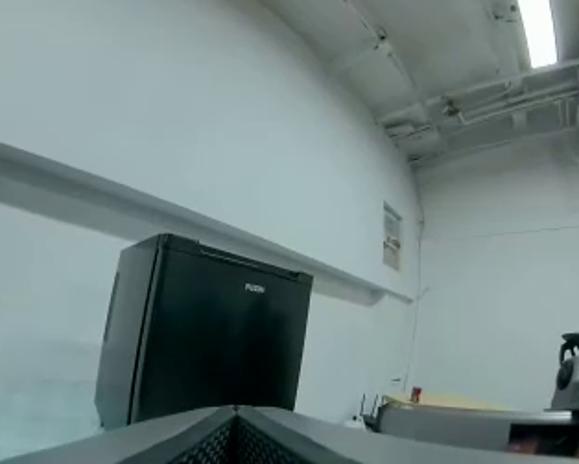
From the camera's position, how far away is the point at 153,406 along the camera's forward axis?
1.250 feet

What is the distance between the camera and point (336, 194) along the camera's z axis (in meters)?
1.82

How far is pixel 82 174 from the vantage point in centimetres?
76.7

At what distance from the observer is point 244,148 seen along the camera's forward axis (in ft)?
4.25

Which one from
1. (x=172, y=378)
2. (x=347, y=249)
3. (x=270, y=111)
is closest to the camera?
(x=172, y=378)

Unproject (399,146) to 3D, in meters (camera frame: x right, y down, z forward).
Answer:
(1.160, -0.906, 2.902)

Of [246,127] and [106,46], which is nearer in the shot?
[106,46]

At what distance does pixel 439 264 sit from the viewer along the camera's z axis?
2.73 m

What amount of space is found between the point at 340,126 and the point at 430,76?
1053 mm

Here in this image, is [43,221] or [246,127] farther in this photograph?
[246,127]

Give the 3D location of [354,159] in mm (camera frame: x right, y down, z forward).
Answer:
(492, -544, 2095)

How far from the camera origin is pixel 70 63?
0.74 metres

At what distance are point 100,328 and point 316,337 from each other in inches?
50.00

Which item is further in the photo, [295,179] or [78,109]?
[295,179]

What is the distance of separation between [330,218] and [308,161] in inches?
14.60

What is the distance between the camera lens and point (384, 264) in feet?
7.37

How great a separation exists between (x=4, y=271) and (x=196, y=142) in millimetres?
870

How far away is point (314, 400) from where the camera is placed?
1621 mm

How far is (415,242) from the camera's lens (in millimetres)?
2872

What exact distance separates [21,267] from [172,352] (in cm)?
72.2

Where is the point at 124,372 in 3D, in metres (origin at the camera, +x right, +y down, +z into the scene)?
(-0.306, 0.266, 0.424)

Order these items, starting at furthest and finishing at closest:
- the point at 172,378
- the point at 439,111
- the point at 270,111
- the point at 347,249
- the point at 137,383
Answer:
the point at 439,111 → the point at 347,249 → the point at 270,111 → the point at 172,378 → the point at 137,383

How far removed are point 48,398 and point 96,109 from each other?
38.03 inches
